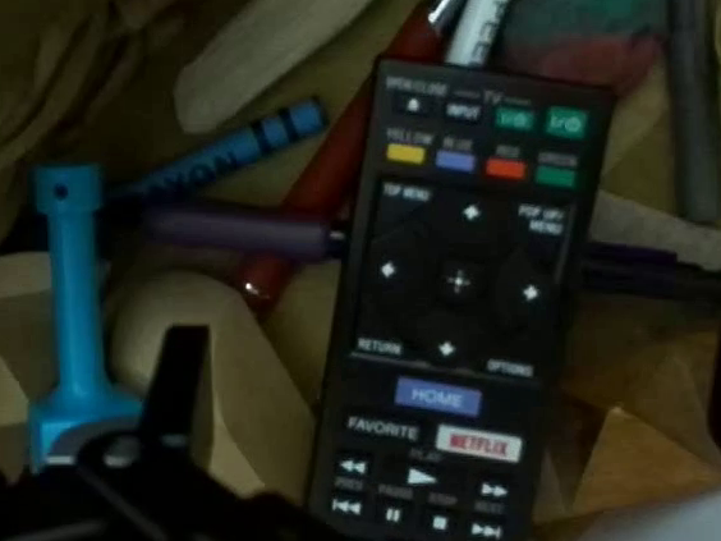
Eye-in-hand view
1. At which pixel can you see the black Netflix-button remote, and how far away, in inches?
(x=458, y=279), 7 inches
2. Using depth, how far is the spot at pixel (x=490, y=24) from the purple pen at pixel (x=247, y=230) (inches)? Round it. Reply in plain English.
Just about 3 inches.
3. Give a pixel on a blue crayon, and its distance along the optical axis in inches.
(x=234, y=152), 8 inches
